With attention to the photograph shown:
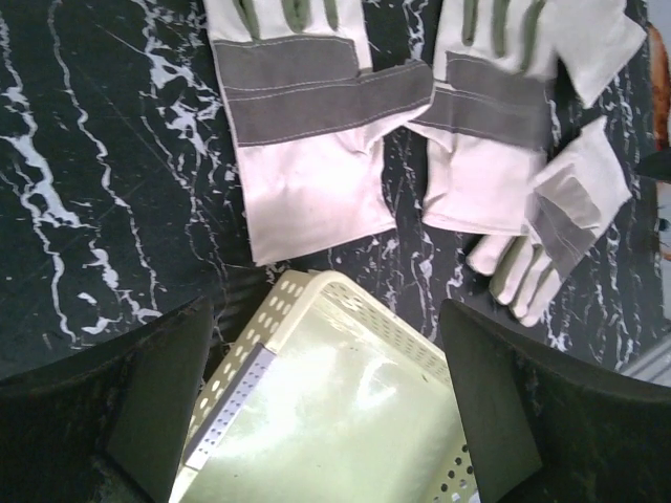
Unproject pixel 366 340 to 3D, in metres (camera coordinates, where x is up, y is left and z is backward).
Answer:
(-0.077, -0.035, -0.375)

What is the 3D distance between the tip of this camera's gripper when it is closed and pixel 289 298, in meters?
0.143

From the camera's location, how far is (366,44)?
0.344 meters

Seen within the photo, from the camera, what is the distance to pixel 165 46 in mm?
281

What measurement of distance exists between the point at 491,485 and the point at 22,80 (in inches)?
12.46

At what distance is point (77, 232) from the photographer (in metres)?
0.269

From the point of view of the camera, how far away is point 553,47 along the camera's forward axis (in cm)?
42.9

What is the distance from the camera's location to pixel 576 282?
51.2 centimetres

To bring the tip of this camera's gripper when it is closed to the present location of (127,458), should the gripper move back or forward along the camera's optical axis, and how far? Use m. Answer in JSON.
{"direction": "back", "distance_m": 0.062}

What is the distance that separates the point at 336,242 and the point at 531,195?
245 millimetres

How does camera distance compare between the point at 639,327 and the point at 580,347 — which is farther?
the point at 639,327

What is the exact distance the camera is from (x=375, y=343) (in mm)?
380

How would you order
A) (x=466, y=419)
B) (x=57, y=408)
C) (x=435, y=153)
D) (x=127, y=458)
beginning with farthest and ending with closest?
(x=435, y=153), (x=466, y=419), (x=127, y=458), (x=57, y=408)

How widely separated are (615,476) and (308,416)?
1.048 ft

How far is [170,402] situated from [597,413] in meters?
0.098

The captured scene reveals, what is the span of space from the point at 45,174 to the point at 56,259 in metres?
0.054

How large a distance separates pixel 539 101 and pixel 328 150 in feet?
0.852

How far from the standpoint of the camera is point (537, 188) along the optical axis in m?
0.448

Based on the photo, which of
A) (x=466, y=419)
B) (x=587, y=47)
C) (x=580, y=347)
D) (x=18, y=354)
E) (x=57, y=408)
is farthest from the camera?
(x=580, y=347)

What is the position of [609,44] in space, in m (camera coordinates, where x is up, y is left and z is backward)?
(0.244, -0.326, -0.470)

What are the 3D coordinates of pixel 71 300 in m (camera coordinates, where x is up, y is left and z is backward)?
(-0.030, 0.170, -0.271)

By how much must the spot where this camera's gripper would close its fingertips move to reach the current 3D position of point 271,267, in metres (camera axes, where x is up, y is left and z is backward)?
(0.009, 0.045, -0.182)

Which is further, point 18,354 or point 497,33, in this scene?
point 497,33

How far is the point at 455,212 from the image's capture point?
39.8 cm

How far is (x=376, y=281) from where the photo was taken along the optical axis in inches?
14.87

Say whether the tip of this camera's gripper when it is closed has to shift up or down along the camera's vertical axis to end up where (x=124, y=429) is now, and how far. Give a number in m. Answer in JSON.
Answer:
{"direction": "down", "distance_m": 0.018}

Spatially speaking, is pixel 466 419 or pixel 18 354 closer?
pixel 466 419
